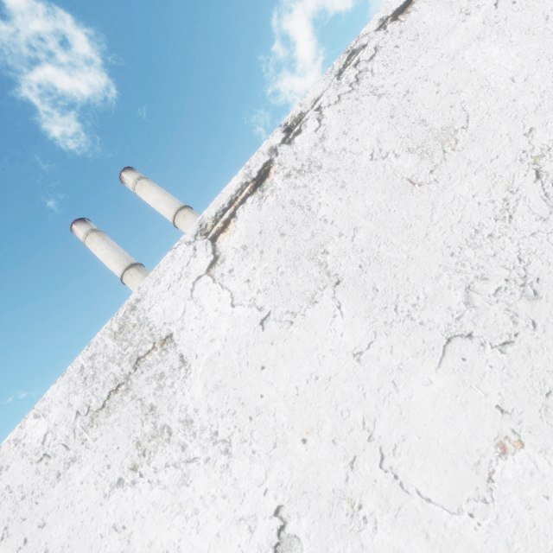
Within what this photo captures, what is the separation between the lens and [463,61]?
2.12 metres

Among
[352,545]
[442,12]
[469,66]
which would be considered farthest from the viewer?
[442,12]

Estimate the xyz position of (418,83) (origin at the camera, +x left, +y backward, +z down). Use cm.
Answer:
(-110, -213, -149)

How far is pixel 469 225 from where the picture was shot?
1.77m

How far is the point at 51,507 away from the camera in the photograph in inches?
66.7

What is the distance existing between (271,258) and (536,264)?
1.60 m

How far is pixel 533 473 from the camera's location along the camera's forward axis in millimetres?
1375

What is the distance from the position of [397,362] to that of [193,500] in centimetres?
142

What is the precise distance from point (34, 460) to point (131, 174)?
3114 cm

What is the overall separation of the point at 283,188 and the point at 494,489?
2119mm

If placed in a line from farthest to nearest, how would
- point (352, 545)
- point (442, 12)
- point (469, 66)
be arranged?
1. point (442, 12)
2. point (469, 66)
3. point (352, 545)

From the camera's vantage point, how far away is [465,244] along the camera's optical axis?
1.74 metres

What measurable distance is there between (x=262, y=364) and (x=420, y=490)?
3.43 feet

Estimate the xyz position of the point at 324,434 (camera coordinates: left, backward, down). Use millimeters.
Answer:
(-272, -1569, 895)

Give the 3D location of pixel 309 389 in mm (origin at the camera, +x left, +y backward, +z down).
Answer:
(-198, -1648, 672)

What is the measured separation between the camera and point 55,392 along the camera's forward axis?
1.90m

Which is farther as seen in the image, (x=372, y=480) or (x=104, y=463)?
(x=104, y=463)

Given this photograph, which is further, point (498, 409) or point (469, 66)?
point (469, 66)

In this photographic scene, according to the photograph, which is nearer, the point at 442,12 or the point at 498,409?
the point at 498,409

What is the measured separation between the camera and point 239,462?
1598 mm

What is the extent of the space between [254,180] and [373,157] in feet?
2.93

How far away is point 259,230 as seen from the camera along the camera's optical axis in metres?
2.00

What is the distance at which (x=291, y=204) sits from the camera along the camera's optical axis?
2016mm
